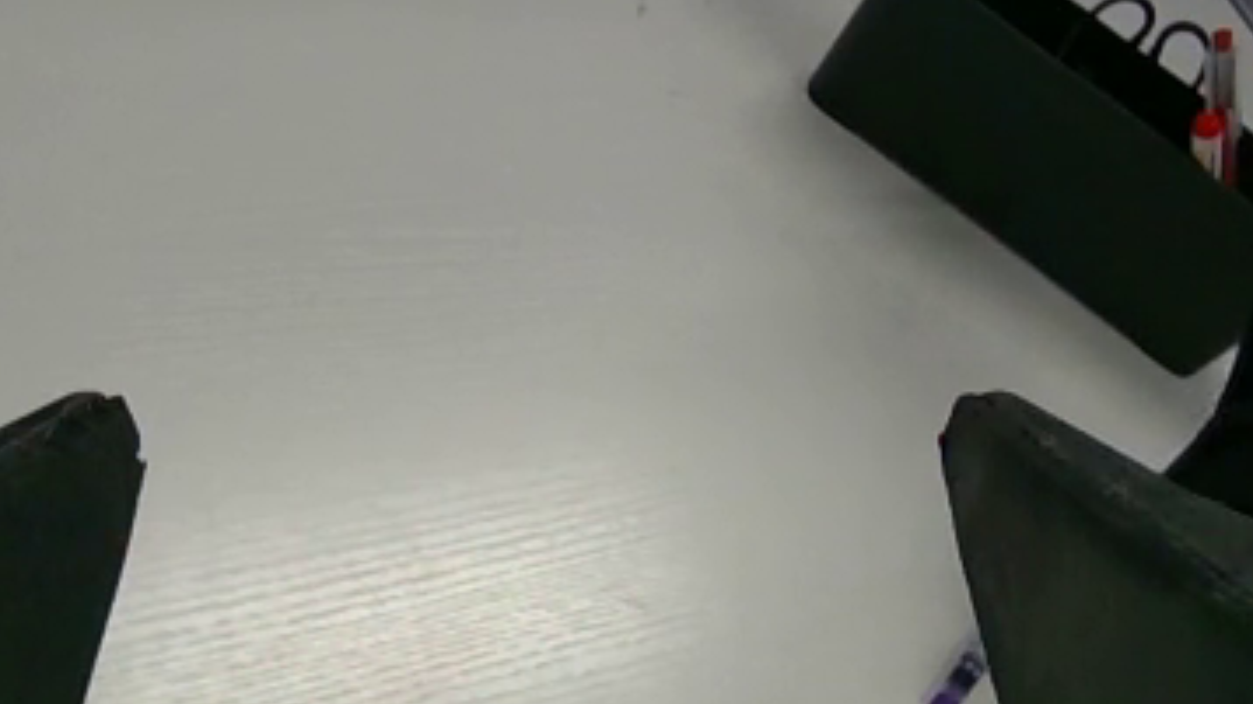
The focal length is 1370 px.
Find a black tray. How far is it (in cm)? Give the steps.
Pixel: (967, 71)
Edge pixels: (1015, 250), (1154, 65)
Size in pixels = sqrt((1154 - 1015)^2 + (250 - 65)^2) = 231 px
Physical size ≈ 10.3 cm
Distance = focal length * physical size / size in pixels = 1370 * 10.3 / 231 = 61.1 cm
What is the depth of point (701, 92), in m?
0.64
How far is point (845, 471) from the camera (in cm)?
53.8
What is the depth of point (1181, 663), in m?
0.09
